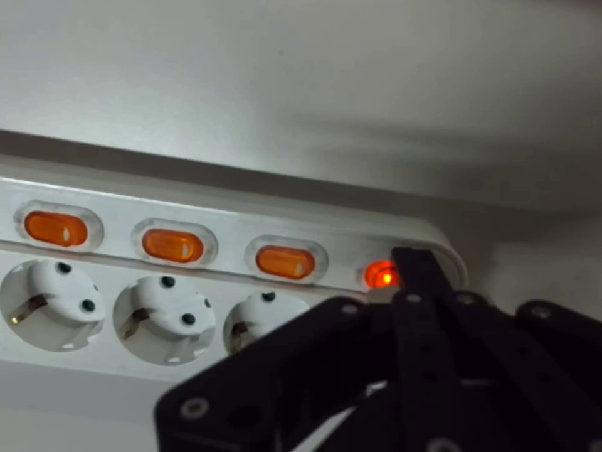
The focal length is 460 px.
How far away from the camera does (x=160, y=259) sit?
0.176 metres

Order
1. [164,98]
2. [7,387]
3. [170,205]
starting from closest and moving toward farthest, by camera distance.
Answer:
[170,205]
[164,98]
[7,387]

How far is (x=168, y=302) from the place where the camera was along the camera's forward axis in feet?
0.646

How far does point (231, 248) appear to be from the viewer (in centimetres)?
17.4

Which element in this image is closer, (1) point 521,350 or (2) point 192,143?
(1) point 521,350

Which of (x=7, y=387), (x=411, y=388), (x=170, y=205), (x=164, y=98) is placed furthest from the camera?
(x=7, y=387)

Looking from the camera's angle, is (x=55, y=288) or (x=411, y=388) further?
(x=55, y=288)

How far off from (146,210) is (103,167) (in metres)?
0.046

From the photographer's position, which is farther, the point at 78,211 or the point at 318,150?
the point at 318,150

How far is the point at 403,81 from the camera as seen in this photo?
0.185 m

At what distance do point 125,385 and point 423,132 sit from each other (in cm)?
19.0

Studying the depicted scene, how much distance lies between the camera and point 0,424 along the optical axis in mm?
250

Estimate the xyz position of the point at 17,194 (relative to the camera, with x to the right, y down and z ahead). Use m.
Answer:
(-0.101, -0.011, 0.172)

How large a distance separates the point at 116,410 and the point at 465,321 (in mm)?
201

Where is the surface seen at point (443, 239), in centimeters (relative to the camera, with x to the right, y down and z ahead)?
(5.6, 0.5, 17.8)

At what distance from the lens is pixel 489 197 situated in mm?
199

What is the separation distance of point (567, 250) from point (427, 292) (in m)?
0.114

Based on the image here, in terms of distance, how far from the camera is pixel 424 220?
20.4 cm

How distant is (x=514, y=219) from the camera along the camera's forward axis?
202 mm

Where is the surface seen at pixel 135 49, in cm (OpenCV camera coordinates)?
(-6.5, -6.9, 18.6)

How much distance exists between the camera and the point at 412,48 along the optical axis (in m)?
0.181

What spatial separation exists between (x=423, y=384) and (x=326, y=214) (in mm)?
104

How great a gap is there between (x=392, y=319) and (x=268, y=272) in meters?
0.068
